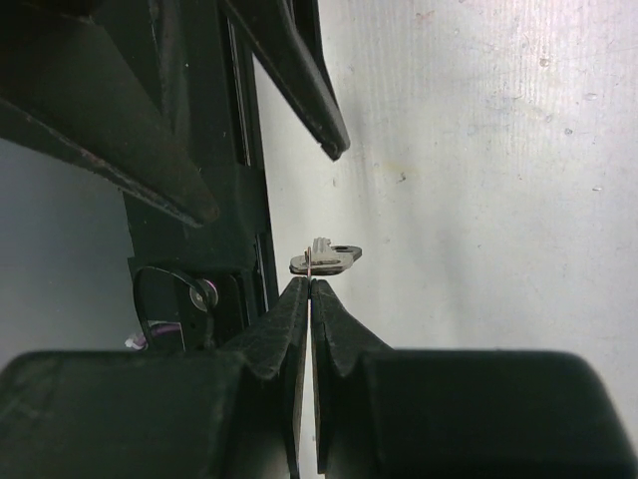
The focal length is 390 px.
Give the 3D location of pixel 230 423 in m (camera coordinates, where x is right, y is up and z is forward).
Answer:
(-0.008, -0.017, 0.037)

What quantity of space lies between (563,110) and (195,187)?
21.8 centimetres

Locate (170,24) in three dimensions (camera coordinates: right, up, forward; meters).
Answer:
(-0.116, 0.171, 0.310)

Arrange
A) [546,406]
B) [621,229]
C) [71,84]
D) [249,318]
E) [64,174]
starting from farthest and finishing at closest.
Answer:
[64,174] > [249,318] > [621,229] > [71,84] > [546,406]

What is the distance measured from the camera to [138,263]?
376mm

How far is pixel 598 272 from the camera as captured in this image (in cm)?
24.0

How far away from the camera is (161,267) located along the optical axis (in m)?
0.346

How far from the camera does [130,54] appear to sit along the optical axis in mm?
329

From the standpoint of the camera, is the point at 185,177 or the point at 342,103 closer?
the point at 185,177

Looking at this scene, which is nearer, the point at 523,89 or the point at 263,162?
the point at 523,89

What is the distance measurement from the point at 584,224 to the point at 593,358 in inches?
3.51

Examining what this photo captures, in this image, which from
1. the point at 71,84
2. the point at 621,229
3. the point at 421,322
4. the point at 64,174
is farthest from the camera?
the point at 64,174

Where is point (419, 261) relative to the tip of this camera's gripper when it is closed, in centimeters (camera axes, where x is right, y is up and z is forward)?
(7.6, 0.2, 13.0)

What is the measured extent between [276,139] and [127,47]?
0.159 meters

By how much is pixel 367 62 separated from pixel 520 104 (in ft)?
0.332

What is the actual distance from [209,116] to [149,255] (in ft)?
0.477

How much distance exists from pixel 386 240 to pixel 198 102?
187 millimetres

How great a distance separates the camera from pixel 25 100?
3.53 inches

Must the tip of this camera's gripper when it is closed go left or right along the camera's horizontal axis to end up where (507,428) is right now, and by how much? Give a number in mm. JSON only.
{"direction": "right", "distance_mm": 18}

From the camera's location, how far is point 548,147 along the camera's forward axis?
0.236 m

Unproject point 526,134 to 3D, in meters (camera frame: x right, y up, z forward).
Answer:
(0.129, 0.064, 0.239)

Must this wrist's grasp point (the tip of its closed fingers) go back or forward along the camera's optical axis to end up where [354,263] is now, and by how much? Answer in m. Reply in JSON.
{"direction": "forward", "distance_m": 0.148}

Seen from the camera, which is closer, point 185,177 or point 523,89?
point 185,177

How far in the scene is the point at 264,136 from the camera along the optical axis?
11.89 inches

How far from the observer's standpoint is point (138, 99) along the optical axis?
12.5cm

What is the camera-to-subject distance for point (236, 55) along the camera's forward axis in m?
0.299

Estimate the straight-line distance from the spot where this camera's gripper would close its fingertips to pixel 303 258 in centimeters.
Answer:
1.4
